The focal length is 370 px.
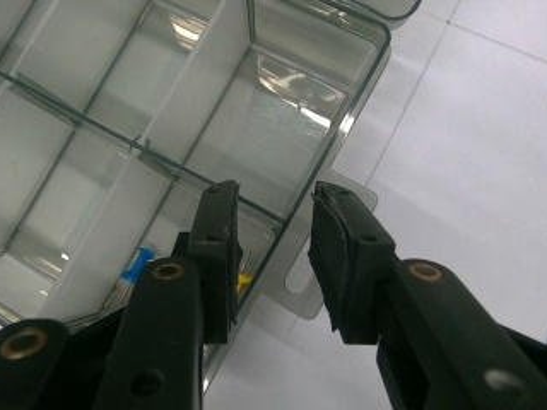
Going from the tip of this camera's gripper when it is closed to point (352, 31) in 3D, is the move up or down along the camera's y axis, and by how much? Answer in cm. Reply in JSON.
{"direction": "up", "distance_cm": 6.0}

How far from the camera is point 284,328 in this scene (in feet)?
0.457

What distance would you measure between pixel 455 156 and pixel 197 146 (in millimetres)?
100

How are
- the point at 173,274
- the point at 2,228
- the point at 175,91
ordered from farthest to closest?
the point at 2,228
the point at 175,91
the point at 173,274

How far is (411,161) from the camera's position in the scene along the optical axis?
14.7cm

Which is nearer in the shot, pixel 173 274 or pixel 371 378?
pixel 173 274

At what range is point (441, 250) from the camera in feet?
0.469

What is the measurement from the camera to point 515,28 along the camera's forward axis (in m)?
0.154

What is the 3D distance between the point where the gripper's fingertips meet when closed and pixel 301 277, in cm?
3.7

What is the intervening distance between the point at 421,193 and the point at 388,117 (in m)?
0.032

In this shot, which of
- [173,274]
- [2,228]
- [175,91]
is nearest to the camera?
[173,274]

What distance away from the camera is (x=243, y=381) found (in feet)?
0.449

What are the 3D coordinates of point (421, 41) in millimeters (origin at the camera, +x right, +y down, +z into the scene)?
(59, -66, 154)

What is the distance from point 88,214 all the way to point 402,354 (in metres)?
0.126

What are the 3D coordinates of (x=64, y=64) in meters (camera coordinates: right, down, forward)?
(-0.075, -0.051, 0.128)

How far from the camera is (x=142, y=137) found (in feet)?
0.343

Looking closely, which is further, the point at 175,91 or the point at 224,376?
the point at 224,376

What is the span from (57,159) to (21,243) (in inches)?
1.45

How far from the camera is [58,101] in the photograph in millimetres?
123

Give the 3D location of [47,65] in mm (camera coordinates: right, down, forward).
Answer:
(-77, -48, 120)

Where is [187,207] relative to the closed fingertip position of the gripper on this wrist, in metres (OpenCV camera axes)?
(-0.034, -0.005, 0.031)

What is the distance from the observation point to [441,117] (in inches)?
5.88

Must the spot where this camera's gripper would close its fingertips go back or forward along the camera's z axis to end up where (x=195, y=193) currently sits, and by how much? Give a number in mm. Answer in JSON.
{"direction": "forward", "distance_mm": 32}

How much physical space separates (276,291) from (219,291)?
69mm

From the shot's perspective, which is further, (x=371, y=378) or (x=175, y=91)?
(x=371, y=378)

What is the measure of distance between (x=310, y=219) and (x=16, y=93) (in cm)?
10.9

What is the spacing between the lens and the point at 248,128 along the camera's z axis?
0.485 feet
